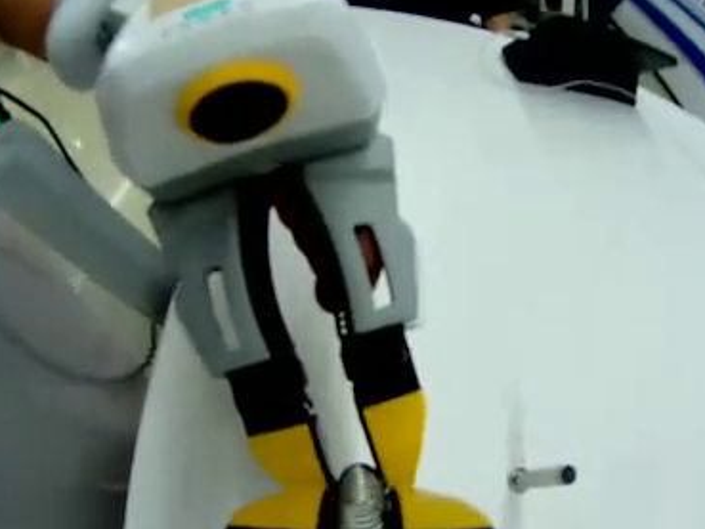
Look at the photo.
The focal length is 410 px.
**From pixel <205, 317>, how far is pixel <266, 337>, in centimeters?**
Just about 2.1 cm.

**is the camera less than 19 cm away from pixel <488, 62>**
no

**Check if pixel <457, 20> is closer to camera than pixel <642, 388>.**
no

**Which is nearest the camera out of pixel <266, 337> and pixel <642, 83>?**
The nearer one is pixel <266, 337>.

